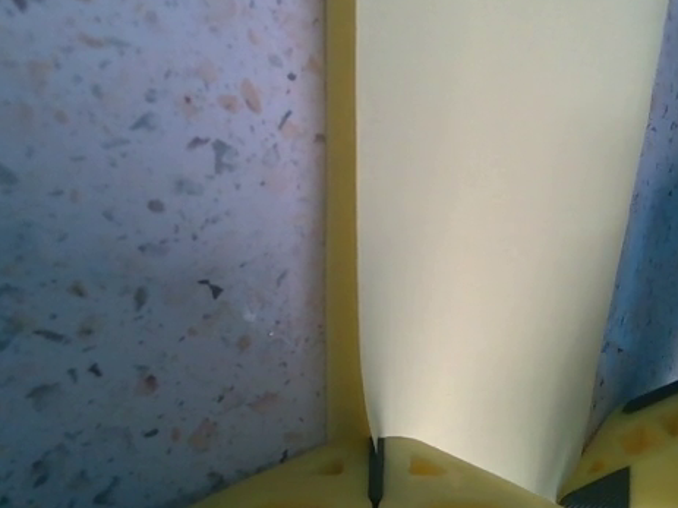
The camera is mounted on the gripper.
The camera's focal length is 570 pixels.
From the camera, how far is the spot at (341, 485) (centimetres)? 7.3
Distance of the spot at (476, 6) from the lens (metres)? 0.086
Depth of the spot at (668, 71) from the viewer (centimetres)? 14.0
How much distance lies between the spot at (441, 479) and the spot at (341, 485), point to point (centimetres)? 1.3
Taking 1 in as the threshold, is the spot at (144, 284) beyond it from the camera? Yes
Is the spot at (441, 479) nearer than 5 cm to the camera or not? No
